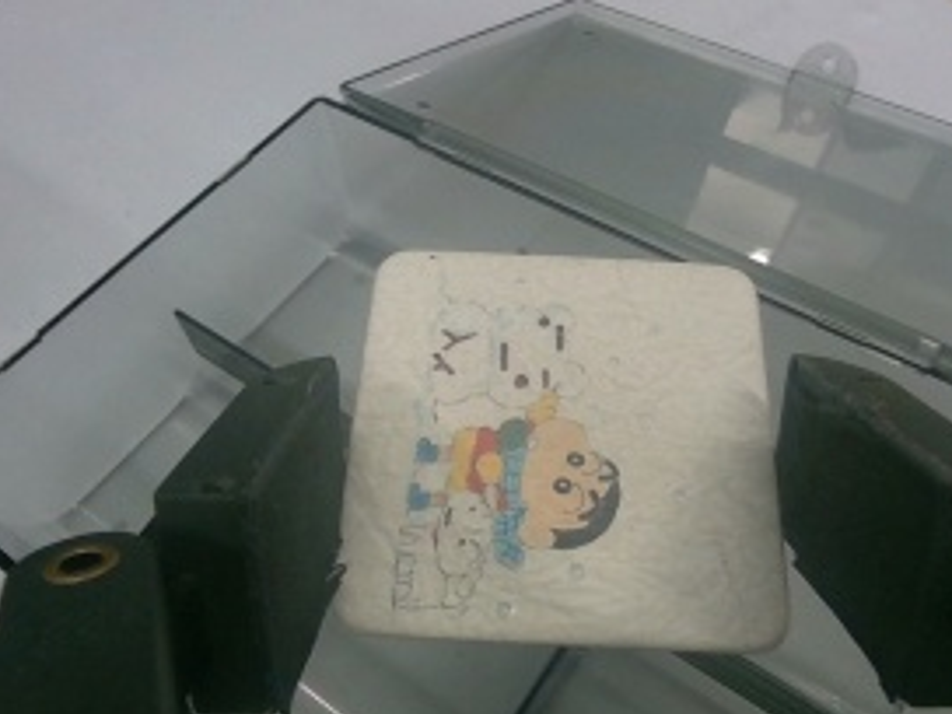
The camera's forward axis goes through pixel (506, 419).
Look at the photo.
xyz of the lid relative to the camera, in cm, axes x right, y down, z forward. Answer: (11.5, -5.2, 21.1)
